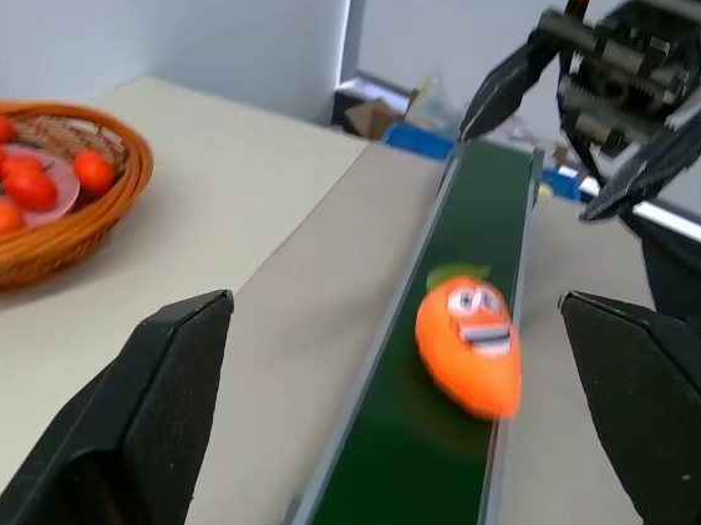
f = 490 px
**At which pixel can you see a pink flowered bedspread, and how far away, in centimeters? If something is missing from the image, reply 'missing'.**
missing

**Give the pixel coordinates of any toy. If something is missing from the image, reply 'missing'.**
(468, 351)

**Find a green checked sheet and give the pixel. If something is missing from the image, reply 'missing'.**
missing

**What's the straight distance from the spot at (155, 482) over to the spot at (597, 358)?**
approximately 7.7 centimeters

